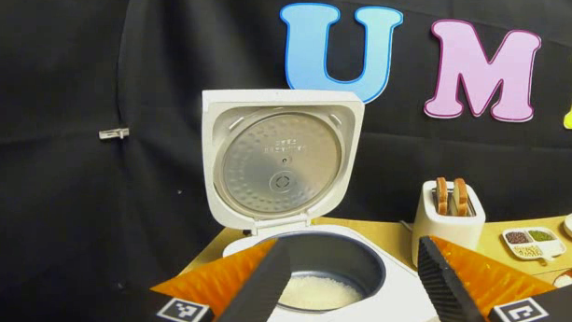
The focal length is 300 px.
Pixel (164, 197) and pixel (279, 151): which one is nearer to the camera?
pixel (279, 151)
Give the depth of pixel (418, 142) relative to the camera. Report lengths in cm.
75.1 centimetres
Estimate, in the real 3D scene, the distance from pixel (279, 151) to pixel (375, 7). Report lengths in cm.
54.1 centimetres
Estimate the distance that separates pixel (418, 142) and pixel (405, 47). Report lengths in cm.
29.7 centimetres
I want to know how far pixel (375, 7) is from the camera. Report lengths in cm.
65.0 centimetres
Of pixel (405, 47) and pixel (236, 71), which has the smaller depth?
pixel (405, 47)
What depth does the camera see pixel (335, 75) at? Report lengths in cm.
73.7 centimetres
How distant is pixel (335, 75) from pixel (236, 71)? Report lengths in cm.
27.5 centimetres
